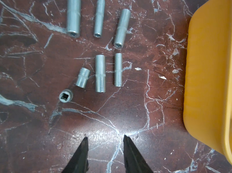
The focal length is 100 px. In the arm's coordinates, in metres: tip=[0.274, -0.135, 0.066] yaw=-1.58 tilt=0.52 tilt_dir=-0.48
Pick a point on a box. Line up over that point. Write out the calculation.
Box: at (208, 74)
Where the gripper would land: (97, 121)
Gap right in the picture ≈ 0.141 m
Gap up in the picture ≈ 0.062 m
Picture right, in the arm's axes = (cos(yaw), sin(yaw)) = (cos(-1.58), sin(-1.58)) = (-0.009, -1.000)
Picture up, in the arm's axes = (-sin(yaw), cos(yaw)) = (1.000, -0.009)
Move = gap right · picture right + gap up · picture up = 0.141 · (-0.009, -1.000) + 0.062 · (1.000, -0.009) = (0.061, -0.142) m
Goal = tip + move = (0.274, -0.135) + (0.061, -0.142) = (0.335, -0.277) m
Length of the move = √(0.061² + (-0.142)²) = 0.155 m
Already lined up (within 0.02 m)? 0.155 ≥ 0.02, so no
